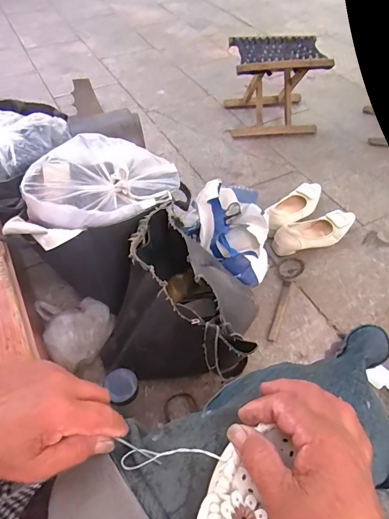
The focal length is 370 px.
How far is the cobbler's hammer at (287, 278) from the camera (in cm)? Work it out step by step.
Edge pixels: (299, 258), (267, 340)
True size across the view ~ 20.4 cm
Size in the image = sqrt((299 - 267)**2 + (340 - 258)**2) = 88 px
Depth = focal length * true size / size in the image = 370 * 20.4 / 88 = 85.8 cm
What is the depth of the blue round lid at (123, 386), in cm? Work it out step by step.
Edge pixels: (121, 368), (121, 404)
True size across the view ~ 6.5 cm
Size in the image = 404 - 368 = 36 px
Depth = focal length * true size / size in the image = 370 * 6.5 / 36 = 66.8 cm
